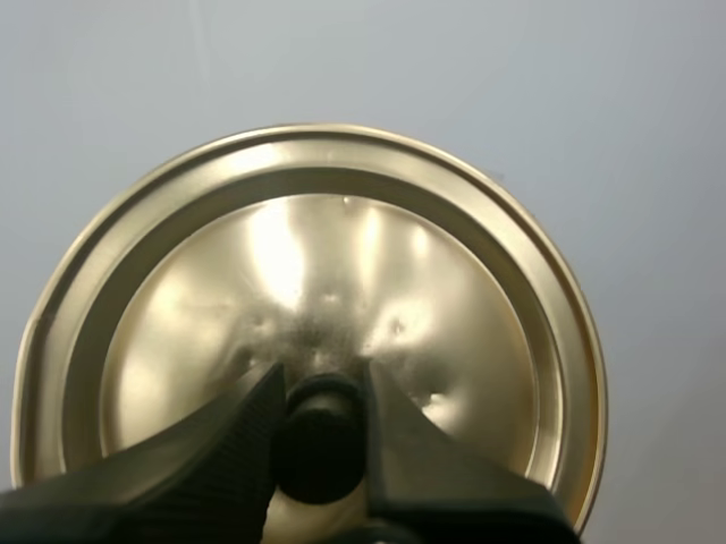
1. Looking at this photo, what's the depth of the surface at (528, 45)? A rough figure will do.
10 inches.
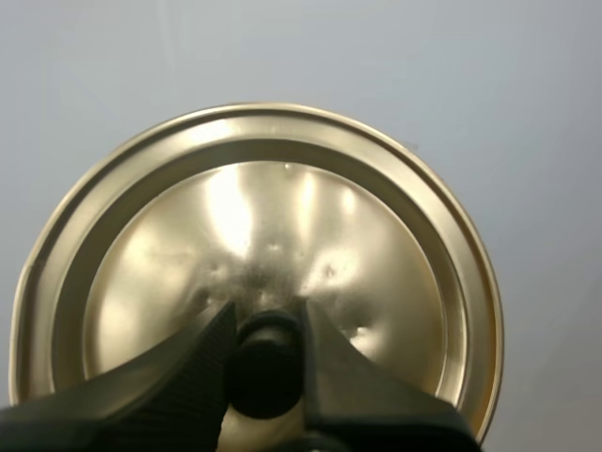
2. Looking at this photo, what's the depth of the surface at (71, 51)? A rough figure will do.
11 inches.
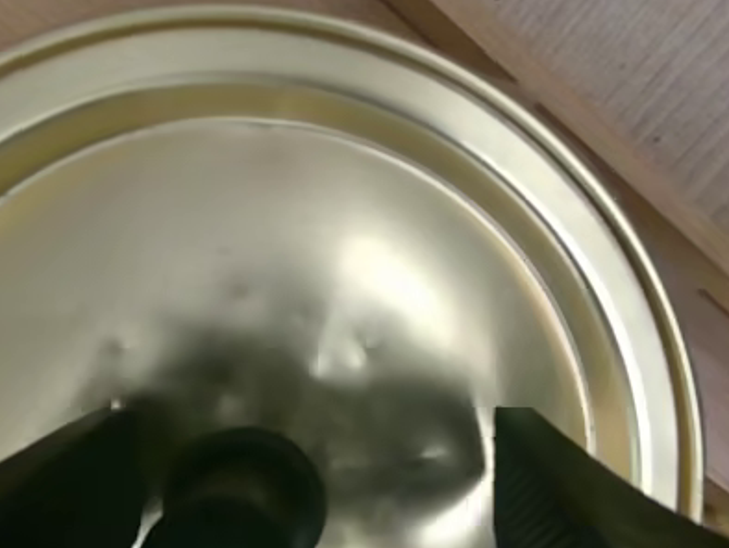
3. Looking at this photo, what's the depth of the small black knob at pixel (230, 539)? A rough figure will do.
4 inches.
